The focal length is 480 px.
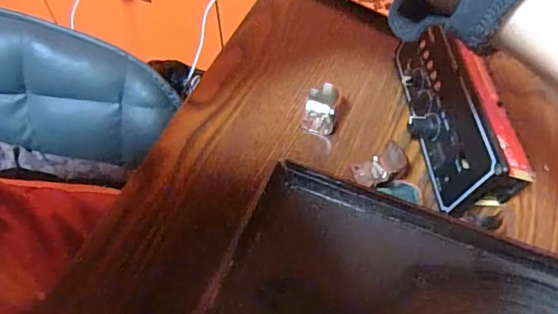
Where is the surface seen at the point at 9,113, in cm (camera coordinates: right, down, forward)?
(-35.6, -5.8, 63.5)

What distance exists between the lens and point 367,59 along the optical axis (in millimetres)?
392

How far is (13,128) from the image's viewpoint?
0.643 meters

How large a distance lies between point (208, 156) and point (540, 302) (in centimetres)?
22.6

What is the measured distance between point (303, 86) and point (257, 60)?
4.6 centimetres

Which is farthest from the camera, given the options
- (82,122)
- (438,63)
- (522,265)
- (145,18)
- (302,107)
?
(145,18)

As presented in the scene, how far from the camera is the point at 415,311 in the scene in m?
0.198

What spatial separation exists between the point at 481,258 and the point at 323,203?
0.072 m

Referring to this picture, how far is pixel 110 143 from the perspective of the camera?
2.169 feet

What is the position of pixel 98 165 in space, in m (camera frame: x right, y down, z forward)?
(-0.246, 0.012, 0.656)

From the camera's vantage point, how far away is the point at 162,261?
300 millimetres

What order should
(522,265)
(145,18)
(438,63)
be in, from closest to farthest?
(522,265), (438,63), (145,18)

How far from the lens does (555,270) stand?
199mm

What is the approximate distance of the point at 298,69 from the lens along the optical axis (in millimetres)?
390

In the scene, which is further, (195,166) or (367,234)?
(195,166)

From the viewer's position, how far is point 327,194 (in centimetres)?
22.5

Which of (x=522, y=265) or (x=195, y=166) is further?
(x=195, y=166)

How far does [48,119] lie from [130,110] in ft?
0.362

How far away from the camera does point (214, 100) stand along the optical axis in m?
0.372

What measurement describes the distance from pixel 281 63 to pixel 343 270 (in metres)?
0.227

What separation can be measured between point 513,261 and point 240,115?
220mm

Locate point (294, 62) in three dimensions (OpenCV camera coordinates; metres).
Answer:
(0.013, -0.078, 0.395)
